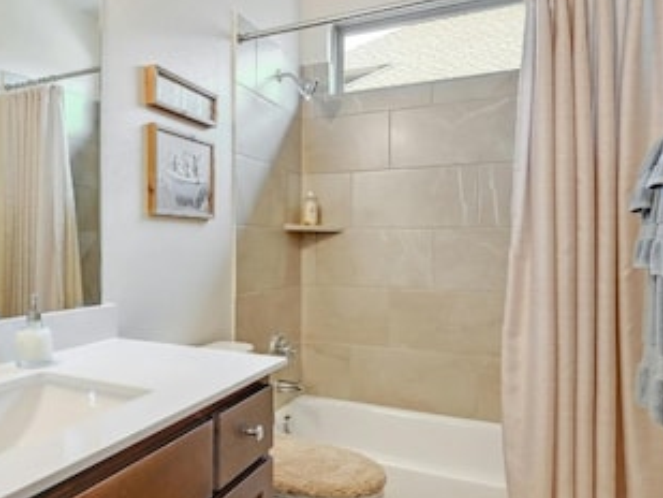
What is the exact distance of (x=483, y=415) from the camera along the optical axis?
2.63 meters

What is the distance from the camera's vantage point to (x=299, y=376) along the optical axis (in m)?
2.81

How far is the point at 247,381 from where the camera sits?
1134 millimetres

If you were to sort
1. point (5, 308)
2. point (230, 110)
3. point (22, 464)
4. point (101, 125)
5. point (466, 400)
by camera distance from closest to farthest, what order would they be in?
point (22, 464), point (5, 308), point (101, 125), point (230, 110), point (466, 400)

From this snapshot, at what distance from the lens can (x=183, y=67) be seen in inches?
72.9

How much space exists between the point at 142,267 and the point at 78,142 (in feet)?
1.49

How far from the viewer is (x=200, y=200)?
1.93m

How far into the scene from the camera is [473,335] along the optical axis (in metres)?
2.66

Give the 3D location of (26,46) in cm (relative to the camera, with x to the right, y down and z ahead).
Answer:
(-76, -50, 121)

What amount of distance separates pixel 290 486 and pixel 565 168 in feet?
4.43

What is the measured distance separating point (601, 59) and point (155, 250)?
158 cm

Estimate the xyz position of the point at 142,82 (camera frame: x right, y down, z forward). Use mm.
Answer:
(-607, -529, 1632)

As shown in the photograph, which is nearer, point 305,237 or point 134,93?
point 134,93

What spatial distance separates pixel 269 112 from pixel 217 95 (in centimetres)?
47

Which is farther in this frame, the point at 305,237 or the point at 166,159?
the point at 305,237

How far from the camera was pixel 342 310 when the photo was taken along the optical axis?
2831 millimetres

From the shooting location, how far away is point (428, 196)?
2.71 m

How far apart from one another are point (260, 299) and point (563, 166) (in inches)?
49.2

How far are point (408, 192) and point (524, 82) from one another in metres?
0.79

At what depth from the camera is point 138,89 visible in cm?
162

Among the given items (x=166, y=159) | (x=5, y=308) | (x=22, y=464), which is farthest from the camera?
(x=166, y=159)

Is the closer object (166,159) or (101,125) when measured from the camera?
(101,125)

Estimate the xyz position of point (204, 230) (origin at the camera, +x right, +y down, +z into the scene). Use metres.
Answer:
(-0.50, -0.07, 2.01)
